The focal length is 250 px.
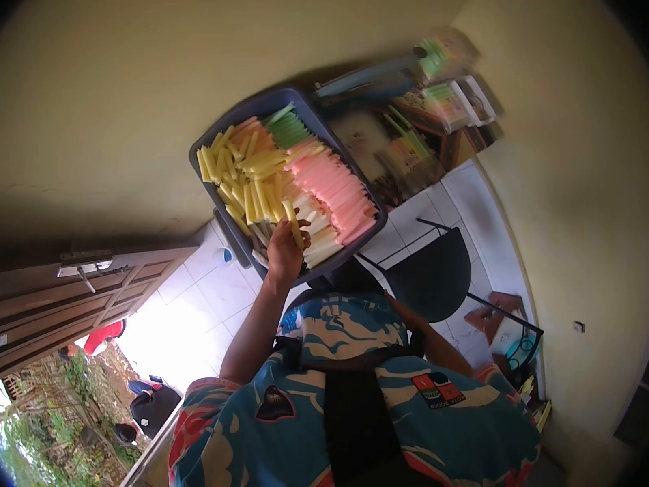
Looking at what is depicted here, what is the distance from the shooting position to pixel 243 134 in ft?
2.101

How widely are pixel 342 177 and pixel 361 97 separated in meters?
0.328

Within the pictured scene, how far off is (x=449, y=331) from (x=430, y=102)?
1464 millimetres

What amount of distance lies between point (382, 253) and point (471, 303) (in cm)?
82.9

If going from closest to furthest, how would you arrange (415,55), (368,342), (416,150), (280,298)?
(368,342)
(280,298)
(415,55)
(416,150)

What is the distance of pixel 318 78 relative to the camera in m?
0.605

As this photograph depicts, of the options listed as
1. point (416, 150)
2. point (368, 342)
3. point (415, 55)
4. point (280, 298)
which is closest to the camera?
point (368, 342)

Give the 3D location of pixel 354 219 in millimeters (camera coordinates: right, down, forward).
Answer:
(76, -61, 631)

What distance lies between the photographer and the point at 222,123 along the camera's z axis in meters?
0.600

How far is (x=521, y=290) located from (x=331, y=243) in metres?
1.502

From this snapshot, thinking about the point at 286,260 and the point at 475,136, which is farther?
the point at 475,136

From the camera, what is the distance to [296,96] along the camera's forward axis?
63.6cm

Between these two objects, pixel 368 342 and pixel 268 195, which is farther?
pixel 268 195

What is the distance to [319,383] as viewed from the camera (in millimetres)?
257

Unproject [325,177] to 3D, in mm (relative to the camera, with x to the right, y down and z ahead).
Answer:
(3, -165, 613)

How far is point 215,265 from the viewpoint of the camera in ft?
4.527

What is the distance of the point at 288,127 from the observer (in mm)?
692

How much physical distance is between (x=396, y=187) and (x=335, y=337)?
21.55 inches

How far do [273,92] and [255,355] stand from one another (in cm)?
66.4

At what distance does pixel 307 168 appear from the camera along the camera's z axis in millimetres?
611

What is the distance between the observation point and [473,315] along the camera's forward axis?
56.82 inches

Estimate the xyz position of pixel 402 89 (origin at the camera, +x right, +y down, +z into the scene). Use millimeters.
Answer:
(284, -549, 741)

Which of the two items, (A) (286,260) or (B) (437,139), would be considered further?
(B) (437,139)
